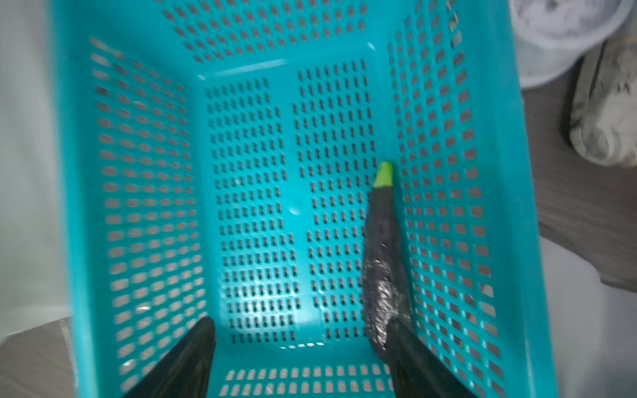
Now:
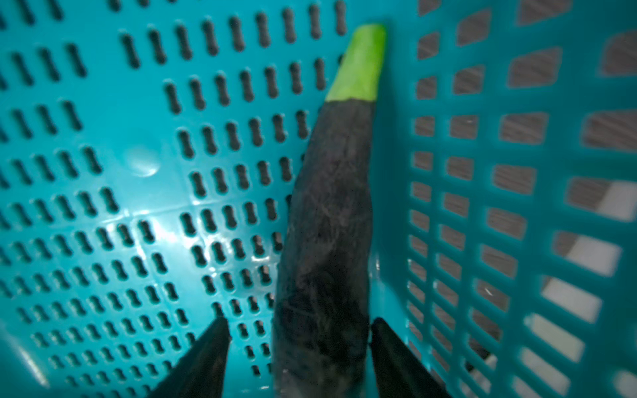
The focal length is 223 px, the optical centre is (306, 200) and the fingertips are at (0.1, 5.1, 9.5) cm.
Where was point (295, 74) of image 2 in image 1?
[358, 180]
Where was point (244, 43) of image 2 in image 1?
[339, 170]
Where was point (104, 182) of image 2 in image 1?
[280, 216]
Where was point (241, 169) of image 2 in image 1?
[333, 215]
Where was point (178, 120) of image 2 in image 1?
[313, 194]
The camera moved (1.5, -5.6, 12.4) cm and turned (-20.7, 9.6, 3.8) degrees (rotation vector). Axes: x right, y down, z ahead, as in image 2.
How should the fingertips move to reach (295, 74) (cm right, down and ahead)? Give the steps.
Match in image 1: (358, 180)
Lens distortion: small
Corrected for the turn = (358, 180) rotated by (20.7, -9.6, -3.8) degrees = (318, 91)
Shift in x = 318 - 295 = 23 px
Pixels from centre = 318 - 306 = 12 px
Depth = (focal length × move right - pixels from centre × move ahead) / shift = (223 × 1.5 - 12 × 12.4) / 23 = (334.5 - 148.8) / 23 = 185.7 / 23 = 8.1 cm
Right of the camera ≈ -0.4 cm
Down from the camera ≈ -4.2 cm
From the fingertips = (right, down, depth) - fingertips = (-0.4, -4.2, 8.1) - (0.1, 5.1, 9.5) = (-0.5, -9.3, -1.4) cm
If I closed now, would that point be between the fingertips? no
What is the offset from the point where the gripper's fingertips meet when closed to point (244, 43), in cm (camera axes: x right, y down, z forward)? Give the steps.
Match in image 1: (339, 170)
Lens distortion: small
Corrected for the turn = (339, 170) rotated by (20.7, -9.6, -3.8) degrees = (298, 79)
Shift in x = 298 - 244 = 54 px
Pixels from centre = 298 - 306 = -8 px
Depth = (focal length × move right - pixels from centre × move ahead) / shift = (223 × 1.5 - (-8) × 12.4) / 54 = (334.5 - (-99.2)) / 54 = 433.7 / 54 = 8.0 cm
Right of the camera ≈ -2.2 cm
Down from the camera ≈ -5.3 cm
From the fingertips = (right, down, depth) - fingertips = (-2.2, -5.3, 8.0) - (0.1, 5.1, 9.5) = (-2.3, -10.4, -1.5) cm
If I closed now, would that point be between the fingertips? no
